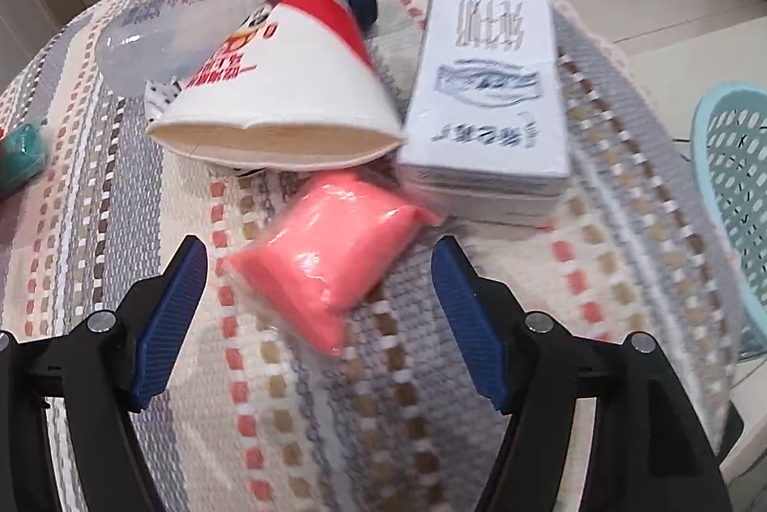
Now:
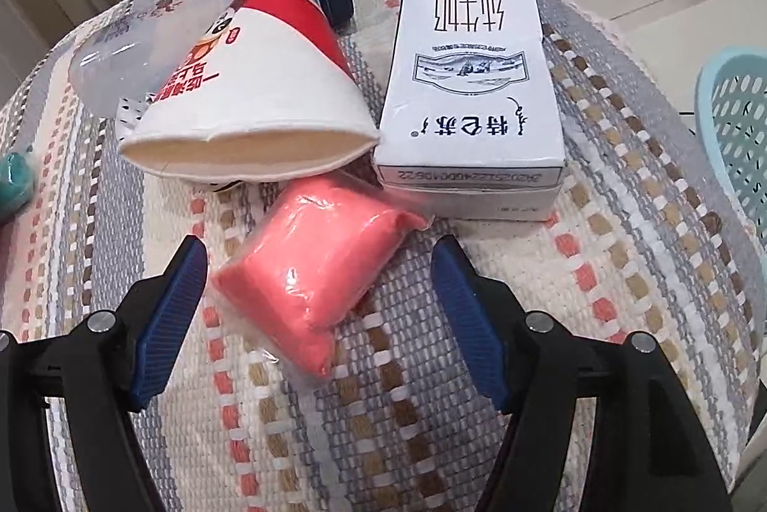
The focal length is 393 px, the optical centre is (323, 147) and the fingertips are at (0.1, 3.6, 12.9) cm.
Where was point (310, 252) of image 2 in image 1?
[330, 240]
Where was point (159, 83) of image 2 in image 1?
[186, 69]
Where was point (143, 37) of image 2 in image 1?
[174, 22]
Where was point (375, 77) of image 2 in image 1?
[395, 81]
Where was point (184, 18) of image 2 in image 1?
[215, 8]
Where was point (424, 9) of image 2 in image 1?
[448, 24]
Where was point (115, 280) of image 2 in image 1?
[129, 256]
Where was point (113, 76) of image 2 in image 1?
[137, 58]
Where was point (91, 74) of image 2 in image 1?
[119, 53]
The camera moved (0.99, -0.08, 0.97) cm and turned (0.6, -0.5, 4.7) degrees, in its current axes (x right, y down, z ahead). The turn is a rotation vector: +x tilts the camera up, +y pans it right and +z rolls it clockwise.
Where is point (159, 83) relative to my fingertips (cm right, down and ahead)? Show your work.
Same point in image 1: (186, 69)
Lens distortion: too large to triangulate
Estimated depth ~ 18.7 cm
Right of the camera ~ -8.4 cm
Down from the camera ~ -3.3 cm
Offset = (right, down, depth) - fingertips = (-8.4, -3.3, 18.7) - (0.1, 3.6, 12.9) = (-8.5, -6.9, 5.8) cm
Would closing now pinch that exact spot? no
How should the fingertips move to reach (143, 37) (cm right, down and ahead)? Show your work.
Same point in image 1: (174, 22)
Lens distortion: too large to triangulate
Estimated depth ~ 17.4 cm
Right of the camera ~ -8.8 cm
Down from the camera ~ -5.5 cm
Offset = (right, down, depth) - fingertips = (-8.8, -5.5, 17.4) - (0.1, 3.6, 12.9) = (-8.9, -9.1, 4.5) cm
Would closing now pinch that exact spot? no
